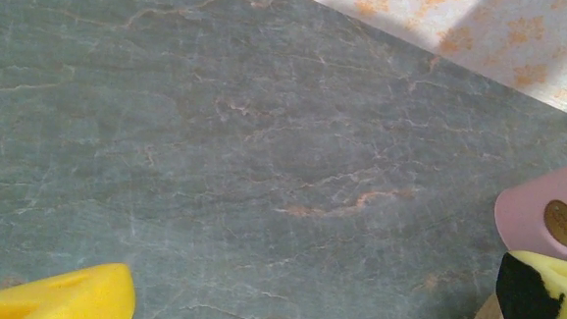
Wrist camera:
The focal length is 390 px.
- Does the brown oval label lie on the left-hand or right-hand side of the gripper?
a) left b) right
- b
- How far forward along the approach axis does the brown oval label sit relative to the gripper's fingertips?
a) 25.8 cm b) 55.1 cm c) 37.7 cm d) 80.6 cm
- a
